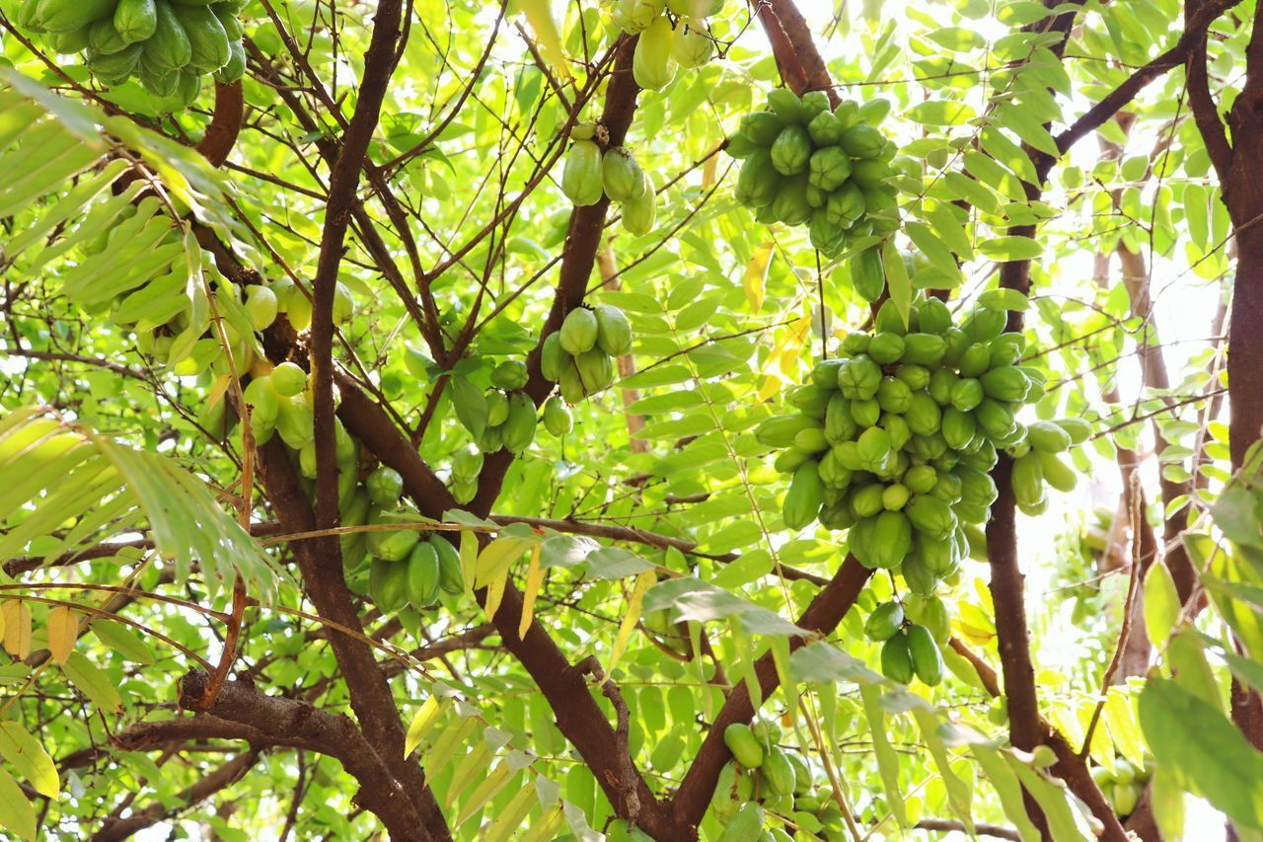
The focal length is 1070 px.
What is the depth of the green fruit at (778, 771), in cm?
238.1
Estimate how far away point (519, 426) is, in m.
2.62
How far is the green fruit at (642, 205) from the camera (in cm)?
252.9
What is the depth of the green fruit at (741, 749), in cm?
234.2
